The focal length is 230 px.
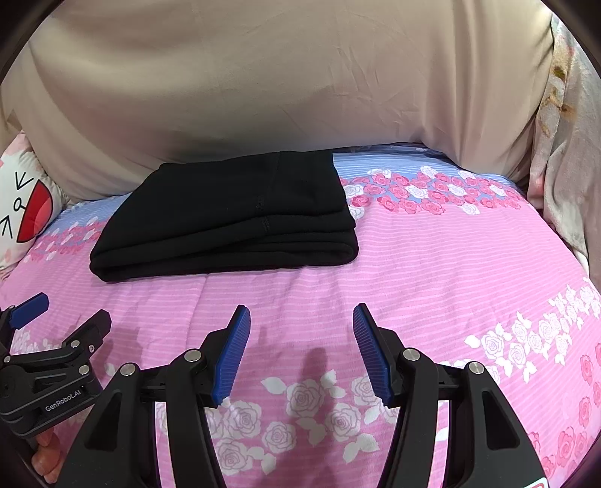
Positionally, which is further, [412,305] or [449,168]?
[449,168]

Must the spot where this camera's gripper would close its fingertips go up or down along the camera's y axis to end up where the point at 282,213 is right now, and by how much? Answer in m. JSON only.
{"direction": "up", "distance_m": 0.063}

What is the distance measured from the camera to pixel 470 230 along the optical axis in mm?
201

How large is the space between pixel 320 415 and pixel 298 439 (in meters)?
0.018

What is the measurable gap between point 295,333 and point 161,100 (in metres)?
0.342

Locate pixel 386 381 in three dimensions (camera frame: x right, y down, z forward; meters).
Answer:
(0.029, 0.044, 0.066)

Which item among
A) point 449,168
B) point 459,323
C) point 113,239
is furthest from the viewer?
point 449,168

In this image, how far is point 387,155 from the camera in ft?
1.139

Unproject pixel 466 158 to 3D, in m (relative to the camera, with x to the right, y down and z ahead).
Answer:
(0.280, -0.159, 0.295)

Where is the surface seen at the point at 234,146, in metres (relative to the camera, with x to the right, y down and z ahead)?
(-0.106, -0.167, 0.329)

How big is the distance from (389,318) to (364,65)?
30.1cm

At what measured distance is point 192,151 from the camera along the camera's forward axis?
1.079 feet

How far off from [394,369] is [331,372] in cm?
5.5

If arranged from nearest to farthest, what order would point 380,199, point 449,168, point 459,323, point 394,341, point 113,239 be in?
point 394,341
point 459,323
point 113,239
point 380,199
point 449,168

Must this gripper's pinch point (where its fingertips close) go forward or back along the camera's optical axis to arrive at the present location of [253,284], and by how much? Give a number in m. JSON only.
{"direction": "forward", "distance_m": 0.036}

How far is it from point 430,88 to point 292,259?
0.338 m

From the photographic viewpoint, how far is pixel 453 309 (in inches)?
5.17

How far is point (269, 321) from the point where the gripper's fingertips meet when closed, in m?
0.026

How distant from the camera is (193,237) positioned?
149 millimetres

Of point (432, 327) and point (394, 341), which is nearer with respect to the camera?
point (394, 341)

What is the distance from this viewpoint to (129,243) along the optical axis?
15.4 cm

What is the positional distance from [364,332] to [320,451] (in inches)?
2.64

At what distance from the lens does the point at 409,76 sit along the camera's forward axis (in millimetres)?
233

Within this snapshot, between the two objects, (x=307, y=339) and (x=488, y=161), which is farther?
(x=488, y=161)

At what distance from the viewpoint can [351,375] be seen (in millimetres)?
113

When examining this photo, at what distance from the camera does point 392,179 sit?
289 mm

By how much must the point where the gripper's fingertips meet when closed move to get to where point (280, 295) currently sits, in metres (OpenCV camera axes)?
(-0.015, -0.007, 0.027)
